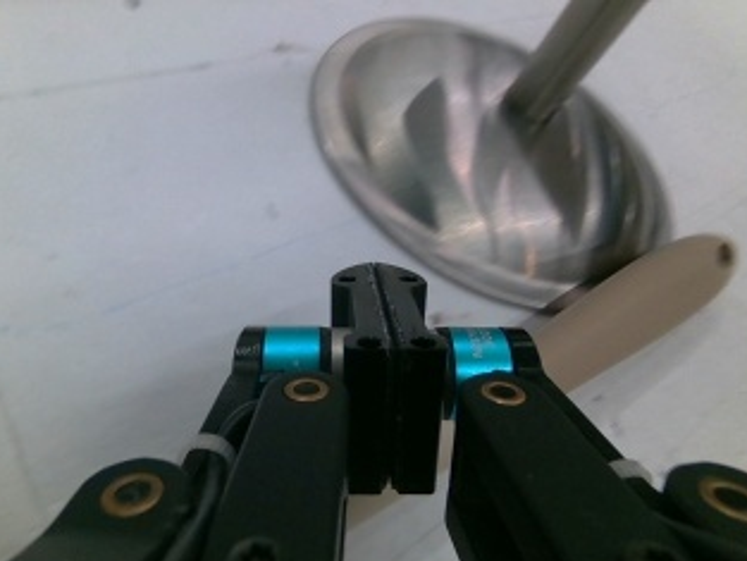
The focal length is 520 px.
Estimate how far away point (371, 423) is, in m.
0.08
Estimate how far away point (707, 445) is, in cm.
15.3
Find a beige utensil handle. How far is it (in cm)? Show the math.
Location: (659, 290)
Edges: (616, 272), (657, 337)
Apparent size = sqrt((657 - 616)^2 + (337 - 272)^2) = 77 px
Real size ≈ 2.3 cm
Depth = focal length * real size / apparent size = 520 * 2.3 / 77 = 15.5 cm
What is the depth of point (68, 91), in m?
0.16
